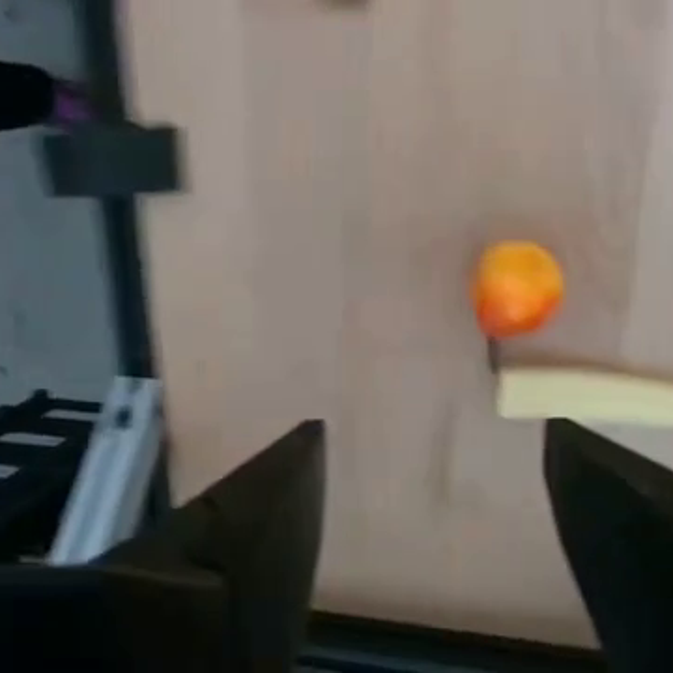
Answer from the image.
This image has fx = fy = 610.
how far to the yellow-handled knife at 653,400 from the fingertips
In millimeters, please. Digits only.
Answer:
136
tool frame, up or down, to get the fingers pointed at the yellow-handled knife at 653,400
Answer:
down
